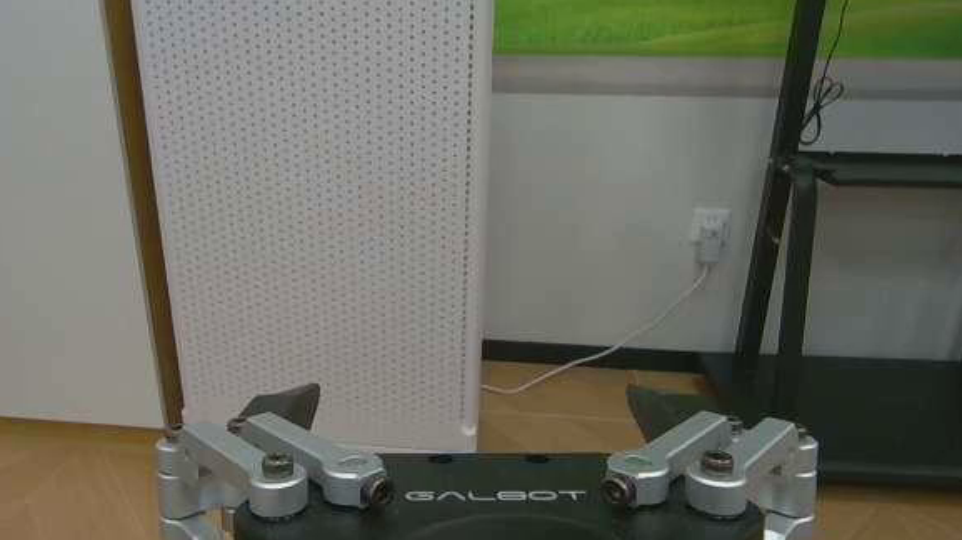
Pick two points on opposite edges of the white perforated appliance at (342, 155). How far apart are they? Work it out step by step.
Physical size ≈ 54.9 cm
Opposite edges: (152, 155), (486, 155)
Size in pixels = 486 - 152 = 334 px
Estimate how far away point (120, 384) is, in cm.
127.0
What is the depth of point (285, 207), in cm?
108.5
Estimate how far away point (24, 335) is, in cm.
125.7
